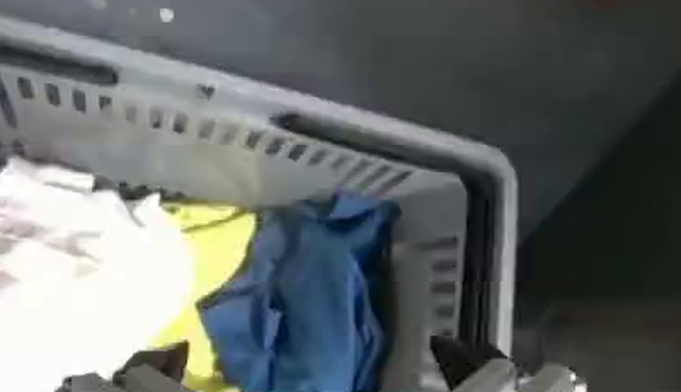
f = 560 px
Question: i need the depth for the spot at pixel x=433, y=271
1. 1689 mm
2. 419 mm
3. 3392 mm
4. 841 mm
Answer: 2. 419 mm

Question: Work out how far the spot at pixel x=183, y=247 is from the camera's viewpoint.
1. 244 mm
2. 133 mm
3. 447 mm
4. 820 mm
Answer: 3. 447 mm

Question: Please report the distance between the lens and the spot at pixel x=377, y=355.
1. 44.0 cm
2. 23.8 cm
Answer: 1. 44.0 cm

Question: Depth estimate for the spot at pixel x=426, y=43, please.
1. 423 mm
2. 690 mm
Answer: 2. 690 mm

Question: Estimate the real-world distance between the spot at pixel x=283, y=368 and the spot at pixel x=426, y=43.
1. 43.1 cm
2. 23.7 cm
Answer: 1. 43.1 cm

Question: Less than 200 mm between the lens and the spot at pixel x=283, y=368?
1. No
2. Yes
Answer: 1. No

